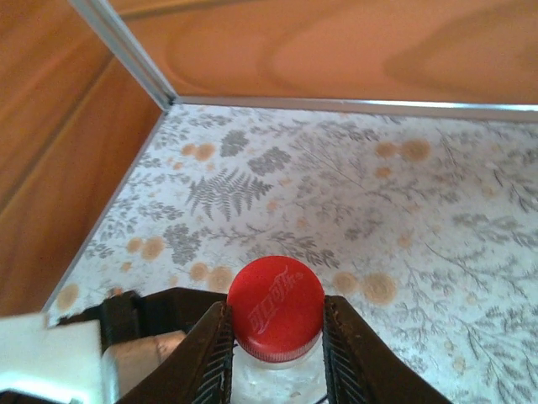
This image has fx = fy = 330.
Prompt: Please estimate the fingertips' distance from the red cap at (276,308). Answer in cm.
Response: 0.5 centimetres

